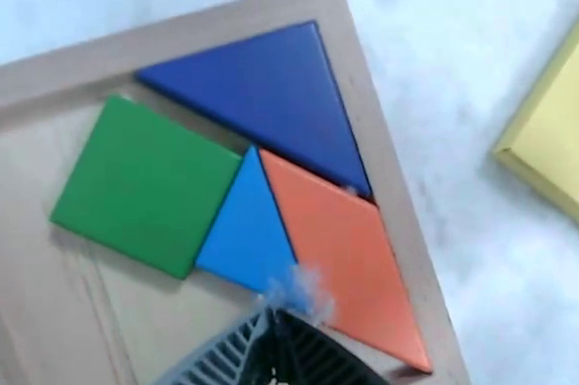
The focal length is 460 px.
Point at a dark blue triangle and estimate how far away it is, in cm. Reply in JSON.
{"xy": [270, 91], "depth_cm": 10.9}
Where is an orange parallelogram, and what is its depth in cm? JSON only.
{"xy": [345, 262], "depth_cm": 11.3}
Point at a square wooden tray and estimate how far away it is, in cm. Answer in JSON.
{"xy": [402, 223], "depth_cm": 11.6}
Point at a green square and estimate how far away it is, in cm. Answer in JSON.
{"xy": [143, 181], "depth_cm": 10.7}
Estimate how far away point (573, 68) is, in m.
0.111
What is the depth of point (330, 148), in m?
0.111
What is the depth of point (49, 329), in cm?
11.2
